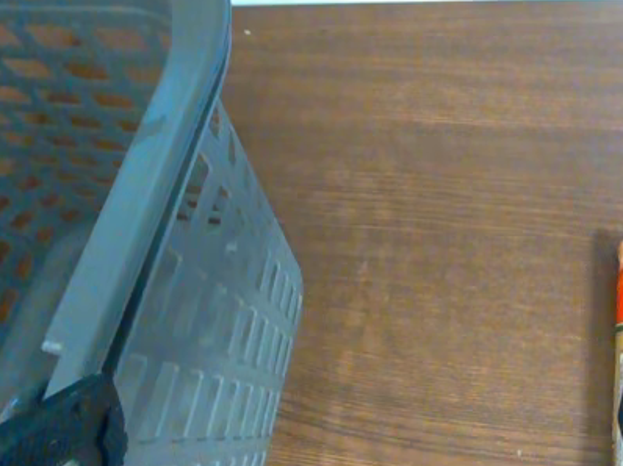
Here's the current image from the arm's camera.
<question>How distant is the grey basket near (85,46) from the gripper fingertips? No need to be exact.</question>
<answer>around 0.24 metres</answer>
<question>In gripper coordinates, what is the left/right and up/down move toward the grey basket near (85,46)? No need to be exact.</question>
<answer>left by 0.14 metres, up by 0.04 metres</answer>
